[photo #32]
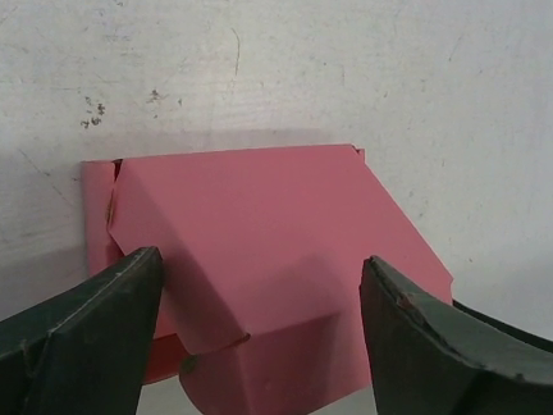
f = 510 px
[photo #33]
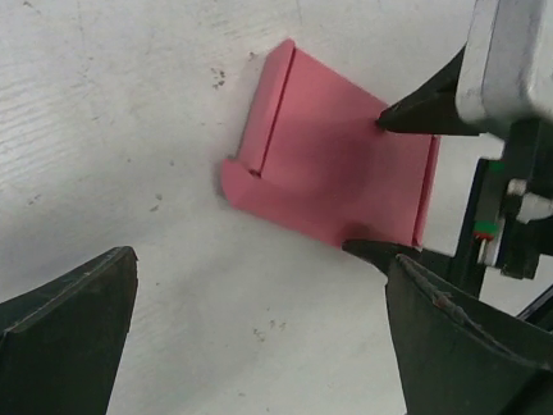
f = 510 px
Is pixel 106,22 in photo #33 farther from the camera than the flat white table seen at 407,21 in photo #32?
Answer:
no
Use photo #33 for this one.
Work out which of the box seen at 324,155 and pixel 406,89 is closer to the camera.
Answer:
the box seen at 324,155
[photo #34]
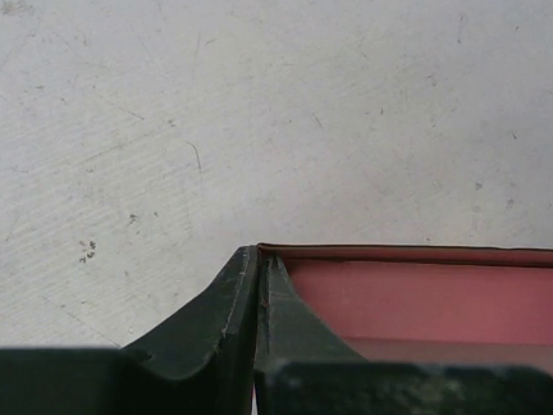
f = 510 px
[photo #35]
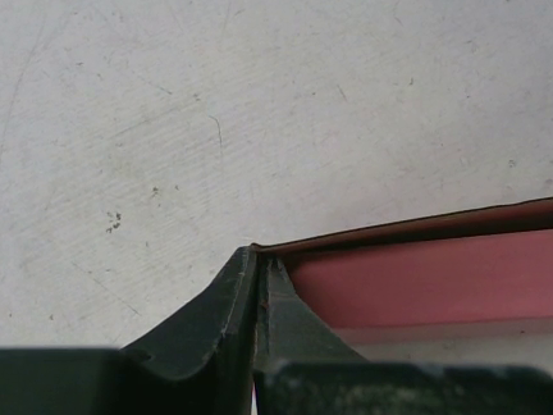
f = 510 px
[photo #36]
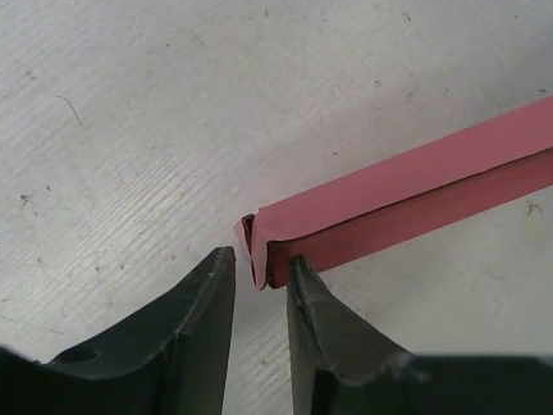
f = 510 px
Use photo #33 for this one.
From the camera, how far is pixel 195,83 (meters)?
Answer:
around 0.278 metres
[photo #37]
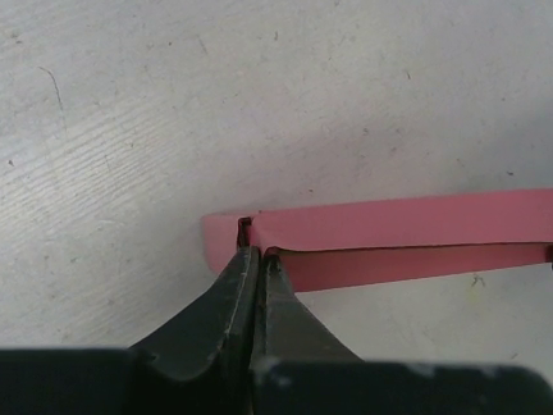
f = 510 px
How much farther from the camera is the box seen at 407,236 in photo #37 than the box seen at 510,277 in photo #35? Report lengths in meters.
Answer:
0.032 metres
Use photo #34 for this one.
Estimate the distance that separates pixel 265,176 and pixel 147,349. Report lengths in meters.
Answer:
around 0.187 metres
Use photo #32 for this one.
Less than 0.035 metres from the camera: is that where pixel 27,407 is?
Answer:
no
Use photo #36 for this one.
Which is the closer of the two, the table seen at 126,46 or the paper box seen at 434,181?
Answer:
the paper box
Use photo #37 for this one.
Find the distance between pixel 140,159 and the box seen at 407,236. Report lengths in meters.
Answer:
around 0.124 metres
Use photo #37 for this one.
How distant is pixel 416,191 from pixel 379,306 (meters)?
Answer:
around 0.062 metres
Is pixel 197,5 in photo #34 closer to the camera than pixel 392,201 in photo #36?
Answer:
no
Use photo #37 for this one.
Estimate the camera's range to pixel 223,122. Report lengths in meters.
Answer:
around 0.235 metres
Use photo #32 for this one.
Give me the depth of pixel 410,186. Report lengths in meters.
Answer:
around 0.313 metres
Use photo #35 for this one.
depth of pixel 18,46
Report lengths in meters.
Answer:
around 0.311 metres
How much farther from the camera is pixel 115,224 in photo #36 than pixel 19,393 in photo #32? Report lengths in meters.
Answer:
0.162 metres
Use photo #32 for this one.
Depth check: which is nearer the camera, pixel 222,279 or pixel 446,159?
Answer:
pixel 222,279
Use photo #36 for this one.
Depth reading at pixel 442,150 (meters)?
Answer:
around 0.162 metres
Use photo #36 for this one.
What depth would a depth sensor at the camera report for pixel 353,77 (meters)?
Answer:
around 0.248 metres
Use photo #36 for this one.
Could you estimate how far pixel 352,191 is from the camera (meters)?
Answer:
around 0.155 metres
